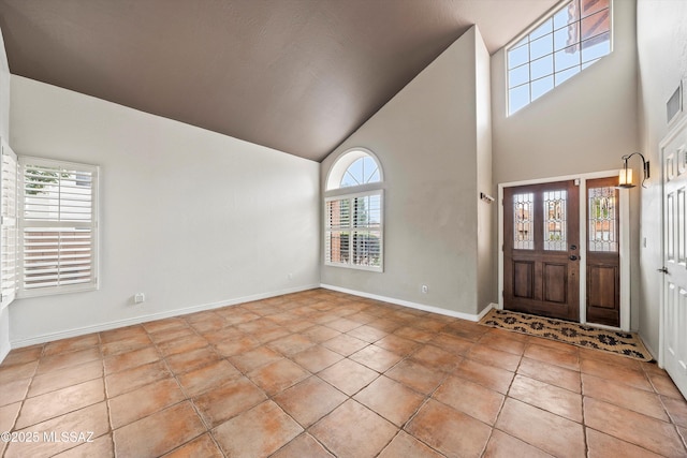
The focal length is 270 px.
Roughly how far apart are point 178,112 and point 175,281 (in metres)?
2.49

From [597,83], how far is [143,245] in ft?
21.9

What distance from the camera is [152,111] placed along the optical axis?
3.76 metres

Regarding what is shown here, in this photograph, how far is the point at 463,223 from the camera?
3922 mm

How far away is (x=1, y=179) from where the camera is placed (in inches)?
91.0

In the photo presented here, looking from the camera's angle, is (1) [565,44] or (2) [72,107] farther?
(1) [565,44]

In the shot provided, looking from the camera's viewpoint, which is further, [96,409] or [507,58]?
[507,58]

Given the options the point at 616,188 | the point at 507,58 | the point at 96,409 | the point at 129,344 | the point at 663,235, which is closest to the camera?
the point at 96,409

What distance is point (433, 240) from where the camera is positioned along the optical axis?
425 cm

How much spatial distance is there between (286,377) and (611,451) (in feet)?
7.30

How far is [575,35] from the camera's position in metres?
4.01

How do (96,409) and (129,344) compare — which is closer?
(96,409)

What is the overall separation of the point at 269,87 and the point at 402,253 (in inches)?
131

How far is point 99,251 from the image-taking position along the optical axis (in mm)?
3367

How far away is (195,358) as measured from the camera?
2707 mm

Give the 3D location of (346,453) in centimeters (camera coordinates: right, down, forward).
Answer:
(2, 129, 154)

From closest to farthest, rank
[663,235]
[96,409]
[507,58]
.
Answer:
[96,409]
[663,235]
[507,58]

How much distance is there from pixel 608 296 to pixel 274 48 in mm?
5441

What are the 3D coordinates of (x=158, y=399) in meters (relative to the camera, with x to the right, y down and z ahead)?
(-1.42, 1.31, 2.05)

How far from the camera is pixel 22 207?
294 centimetres

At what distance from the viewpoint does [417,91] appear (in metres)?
4.44

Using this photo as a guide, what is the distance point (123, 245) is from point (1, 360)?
1.49 meters

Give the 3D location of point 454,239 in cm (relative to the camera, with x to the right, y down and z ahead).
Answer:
(167, 16, 401)
